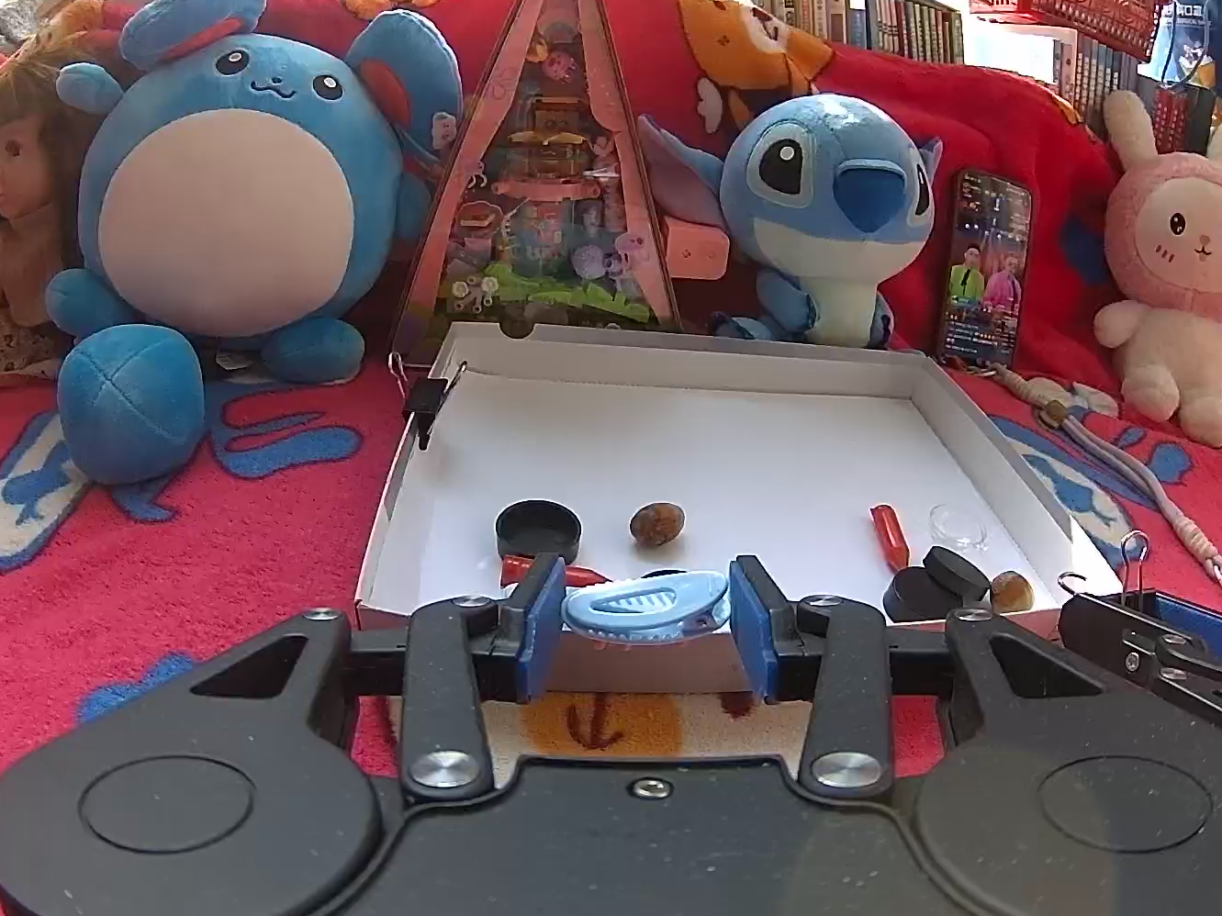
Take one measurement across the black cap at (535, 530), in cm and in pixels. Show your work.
Real size ~ 3.4 cm
Endpoints: (494, 525), (581, 536)
Size in pixels = sqrt((581 - 494)**2 + (536 - 525)**2) = 88 px
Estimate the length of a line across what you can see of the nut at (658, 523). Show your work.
Real size ~ 2.3 cm
Endpoints: (631, 537), (683, 511)
Size in pixels = sqrt((683 - 631)**2 + (537 - 511)**2) = 58 px
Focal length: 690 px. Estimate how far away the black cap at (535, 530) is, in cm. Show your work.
Distance = focal length * real size / size in pixels = 690 * 3.4 / 88 = 26.7 cm
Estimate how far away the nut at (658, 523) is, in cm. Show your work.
Distance = focal length * real size / size in pixels = 690 * 2.3 / 58 = 27.4 cm
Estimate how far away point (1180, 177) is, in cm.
42.8
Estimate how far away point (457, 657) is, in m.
0.083
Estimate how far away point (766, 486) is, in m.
0.327
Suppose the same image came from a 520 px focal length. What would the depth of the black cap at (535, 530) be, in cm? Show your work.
Distance = focal length * real size / size in pixels = 520 * 3.4 / 88 = 20.1 cm
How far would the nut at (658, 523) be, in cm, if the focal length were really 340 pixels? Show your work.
Distance = focal length * real size / size in pixels = 340 * 2.3 / 58 = 13.5 cm
